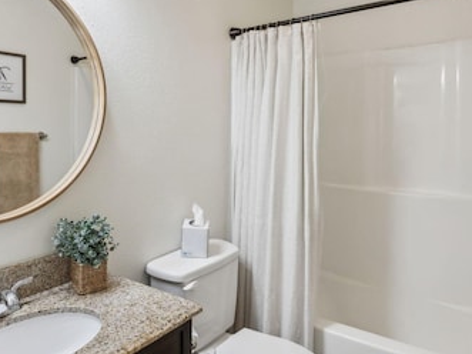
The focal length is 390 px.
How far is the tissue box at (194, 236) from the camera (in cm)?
167.3
